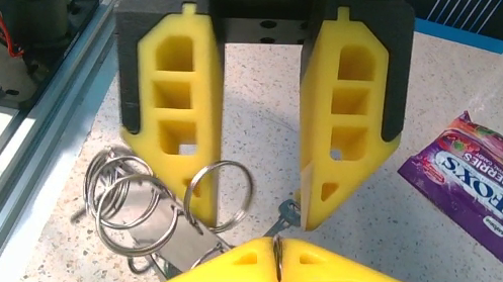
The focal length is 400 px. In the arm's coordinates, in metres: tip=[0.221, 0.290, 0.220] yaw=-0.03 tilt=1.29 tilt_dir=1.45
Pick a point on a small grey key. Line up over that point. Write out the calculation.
Small grey key: at (287, 215)
Spot straight below the gripper: below the picture
Error right in the picture ≈ 0.071 m
Error up in the picture ≈ 0.151 m
Picture right, in the arm's axes = (cos(yaw), sin(yaw)) = (cos(-0.03), sin(-0.03)) = (1.000, -0.030)
Picture up, in the arm's axes = (-sin(yaw), cos(yaw)) = (0.030, 1.000)
Move = error right × picture right + error up × picture up = 0.071 × (1.000, -0.030) + 0.151 × (0.030, 1.000) = (0.076, 0.149) m
Goal = tip + move = (0.221, 0.290) + (0.076, 0.149) = (0.297, 0.439) m
Length of the move = √(0.076² + 0.149²) = 0.167 m
Already lined up (within 0.02 m)? 0.167 ≥ 0.02, so no
